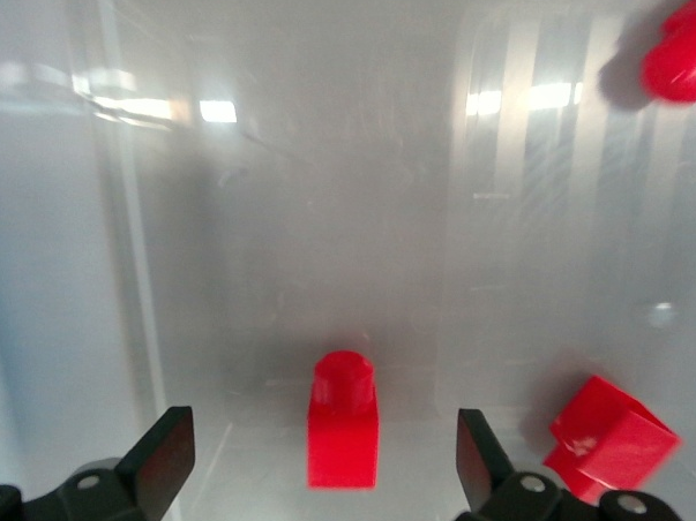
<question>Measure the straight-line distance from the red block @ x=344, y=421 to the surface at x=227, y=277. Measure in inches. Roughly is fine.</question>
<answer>3 in</answer>
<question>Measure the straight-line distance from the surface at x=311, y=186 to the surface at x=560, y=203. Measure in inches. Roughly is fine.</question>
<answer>4 in</answer>
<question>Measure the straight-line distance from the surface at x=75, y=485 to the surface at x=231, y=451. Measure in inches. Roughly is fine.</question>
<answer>6 in</answer>
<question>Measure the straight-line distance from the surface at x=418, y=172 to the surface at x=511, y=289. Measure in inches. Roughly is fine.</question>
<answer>3 in</answer>
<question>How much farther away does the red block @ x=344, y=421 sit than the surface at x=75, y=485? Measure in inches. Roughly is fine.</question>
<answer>3 in</answer>
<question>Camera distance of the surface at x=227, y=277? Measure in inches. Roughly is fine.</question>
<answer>8 in</answer>
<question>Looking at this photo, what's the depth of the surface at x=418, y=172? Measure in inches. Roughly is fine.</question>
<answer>8 in</answer>
